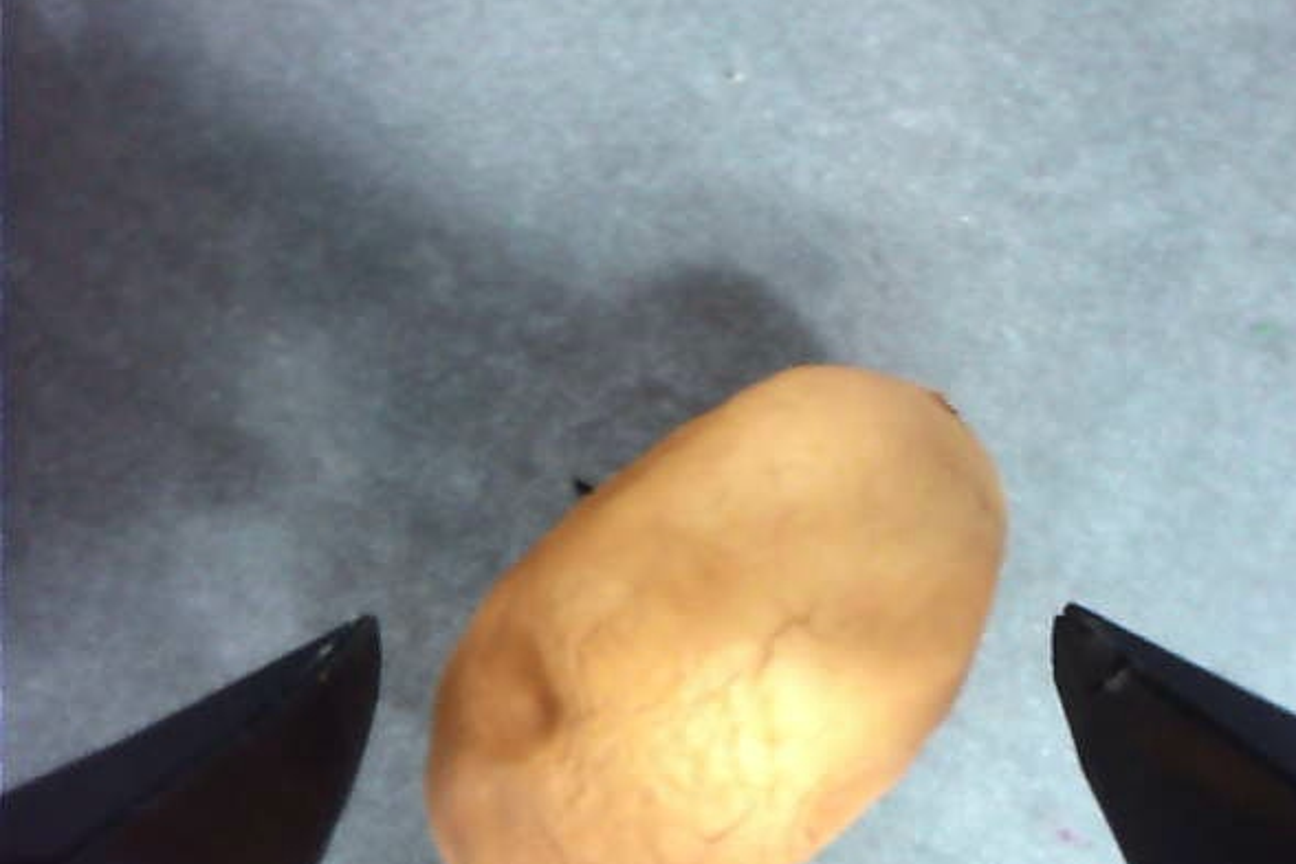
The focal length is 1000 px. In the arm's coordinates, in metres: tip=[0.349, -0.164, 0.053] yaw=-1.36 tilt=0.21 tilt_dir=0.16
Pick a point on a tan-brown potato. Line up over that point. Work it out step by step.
Tan-brown potato: pixel (727, 660)
Going straight down, the gripper lands at: (720, 643)
Error right in the image ≈ 0.001 m
Error up in the image ≈ 0.003 m
Image right, in the arm's axes = (cos(yaw), sin(yaw)) = (cos(-1.36), sin(-1.36)) = (0.209, -0.978)
Image up, in the arm's axes = (-sin(yaw), cos(yaw)) = (0.978, 0.209)
Move = error right × image right + error up × image up = 0.001 × (0.209, -0.978) + 0.003 × (0.978, 0.209) = (0.003, 0.000) m
Target = tip + move = (0.349, -0.164) + (0.003, 0.000) = (0.352, -0.164) m
Distance to move = √(0.003² + 0.000²) = 0.003 m
Lined up to begin with (within 0.02 m)? 0.003 < 0.02, so yes
